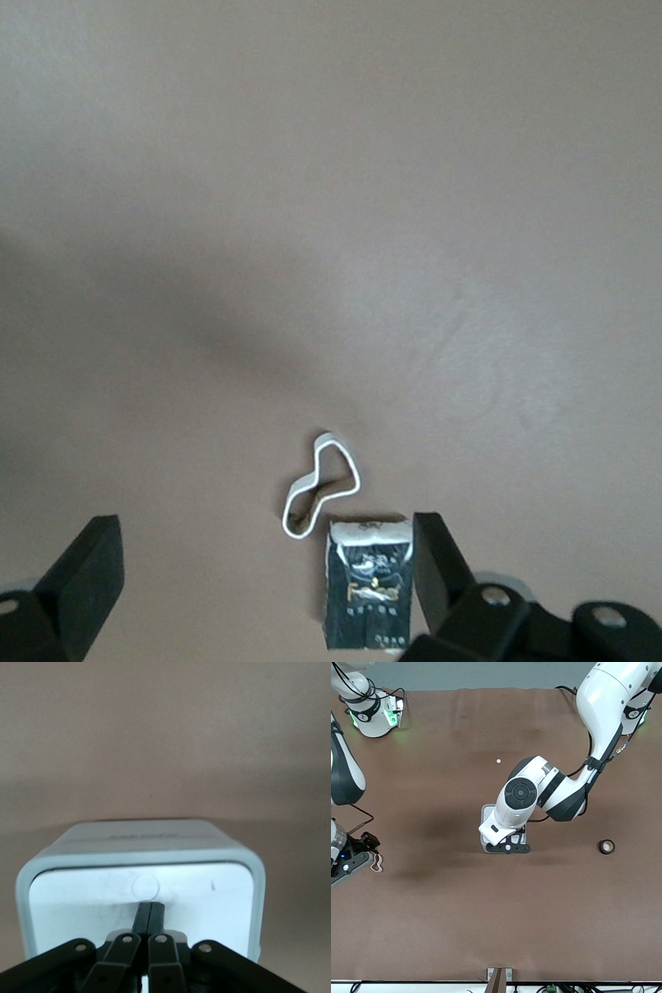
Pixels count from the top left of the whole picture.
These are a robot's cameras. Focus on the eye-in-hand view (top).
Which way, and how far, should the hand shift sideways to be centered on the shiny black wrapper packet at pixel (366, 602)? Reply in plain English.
Roughly 49 millimeters to the right.
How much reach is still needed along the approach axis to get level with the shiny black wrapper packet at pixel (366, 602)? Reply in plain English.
The shiny black wrapper packet at pixel (366, 602): 136 millimeters.
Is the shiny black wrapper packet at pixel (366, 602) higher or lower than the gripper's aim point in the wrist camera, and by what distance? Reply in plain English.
Estimate: 115 millimeters down.
